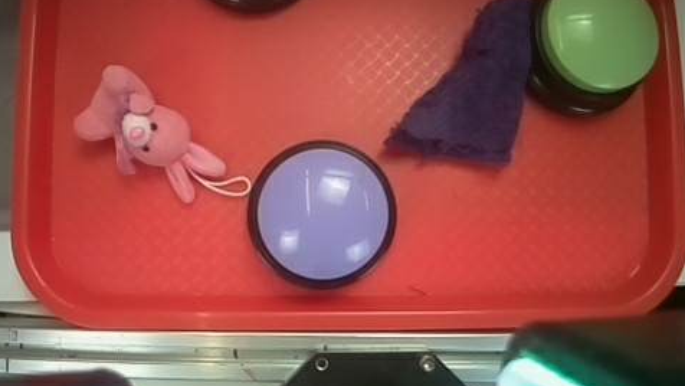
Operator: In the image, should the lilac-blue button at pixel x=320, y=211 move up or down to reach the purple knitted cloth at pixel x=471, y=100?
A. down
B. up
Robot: B
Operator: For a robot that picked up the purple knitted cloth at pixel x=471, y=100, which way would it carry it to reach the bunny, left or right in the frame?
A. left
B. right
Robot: A
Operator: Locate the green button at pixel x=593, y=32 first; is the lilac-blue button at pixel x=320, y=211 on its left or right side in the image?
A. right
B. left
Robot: B
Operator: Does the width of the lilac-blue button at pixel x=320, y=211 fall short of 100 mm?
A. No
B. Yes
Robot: B
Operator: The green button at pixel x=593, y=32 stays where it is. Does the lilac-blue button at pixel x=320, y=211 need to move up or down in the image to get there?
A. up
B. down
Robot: A
